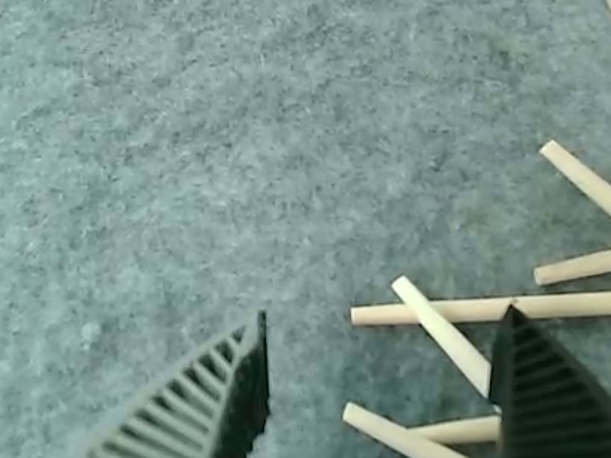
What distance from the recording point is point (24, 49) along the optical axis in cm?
18.9

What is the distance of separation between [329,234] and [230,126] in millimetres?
40

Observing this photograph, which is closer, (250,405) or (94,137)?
(250,405)

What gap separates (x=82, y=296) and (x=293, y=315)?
0.166 feet

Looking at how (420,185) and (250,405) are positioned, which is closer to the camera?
(250,405)

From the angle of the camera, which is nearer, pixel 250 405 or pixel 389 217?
pixel 250 405

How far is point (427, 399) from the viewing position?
151 mm

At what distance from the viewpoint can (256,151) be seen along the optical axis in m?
0.173

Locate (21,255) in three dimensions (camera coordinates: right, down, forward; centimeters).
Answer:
(-6.9, 0.6, 16.9)

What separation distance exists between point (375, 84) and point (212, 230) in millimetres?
57

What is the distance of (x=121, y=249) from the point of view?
16.7 centimetres

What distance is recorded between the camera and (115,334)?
6.33 inches

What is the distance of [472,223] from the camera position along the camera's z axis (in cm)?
16.3

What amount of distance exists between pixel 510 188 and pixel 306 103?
56 millimetres

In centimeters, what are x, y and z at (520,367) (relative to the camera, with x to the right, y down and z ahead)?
(3.4, 2.2, 10.9)

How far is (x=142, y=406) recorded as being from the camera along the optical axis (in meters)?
0.103

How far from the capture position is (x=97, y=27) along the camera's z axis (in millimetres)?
190

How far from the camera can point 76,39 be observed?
18.9cm

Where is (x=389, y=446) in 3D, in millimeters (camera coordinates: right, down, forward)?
(18, 46, 147)

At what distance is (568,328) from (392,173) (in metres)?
0.054

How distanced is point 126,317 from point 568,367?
0.327ft
